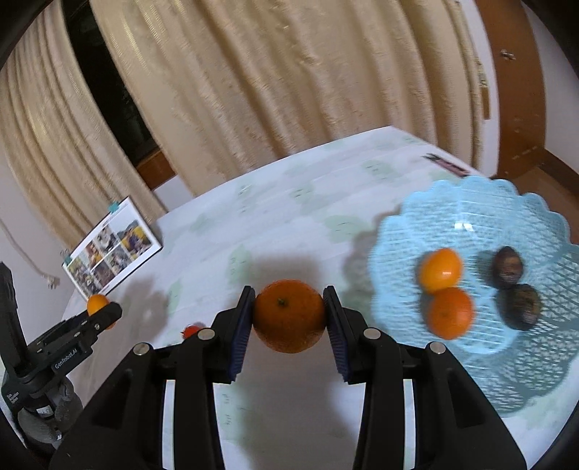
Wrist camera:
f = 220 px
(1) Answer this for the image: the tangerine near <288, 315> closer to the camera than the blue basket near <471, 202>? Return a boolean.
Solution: true
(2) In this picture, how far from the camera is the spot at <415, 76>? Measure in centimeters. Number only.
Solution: 50.8
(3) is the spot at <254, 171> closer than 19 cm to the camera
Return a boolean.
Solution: false
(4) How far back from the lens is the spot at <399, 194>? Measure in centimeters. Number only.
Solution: 27.8
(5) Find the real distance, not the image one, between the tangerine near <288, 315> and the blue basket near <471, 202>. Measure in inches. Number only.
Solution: 8.6
